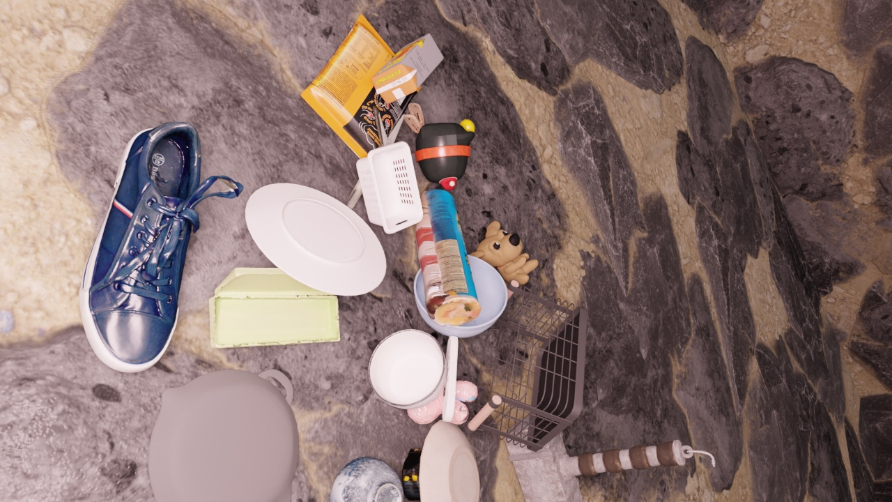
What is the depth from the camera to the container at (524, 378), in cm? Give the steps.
Edge pixels: (524, 287), (526, 447)
Actual span parallel to the image plane ≈ 26.0 cm
Span in the image = sqrt((526 - 524)^2 + (447 - 287)^2) = 160 px
Focal length ≈ 640 px
Distance from the camera = focal length * actual span / span in the image = 640 * 26.0 / 160 = 104.0 cm
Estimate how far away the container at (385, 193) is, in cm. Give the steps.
Edge pixels: (379, 147), (400, 230)
Actual span parallel to the image plane ≈ 13.2 cm
Span in the image = sqrt((400 - 379)^2 + (230 - 147)^2) = 86 px
Distance from the camera = focal length * actual span / span in the image = 640 * 13.2 / 86 = 98.2 cm
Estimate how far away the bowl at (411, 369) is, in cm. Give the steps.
Edge pixels: (407, 329), (407, 409)
Actual span parallel to the image plane ≈ 11.9 cm
Span in the image = 409 - 329 = 80 px
Distance from the camera = focal length * actual span / span in the image = 640 * 11.9 / 80 = 95.2 cm
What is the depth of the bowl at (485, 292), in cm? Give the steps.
Edge pixels: (414, 297), (508, 297)
Actual span parallel to the image plane ≈ 15.3 cm
Span in the image = 508 - 414 = 94 px
Distance from the camera = focal length * actual span / span in the image = 640 * 15.3 / 94 = 104.2 cm
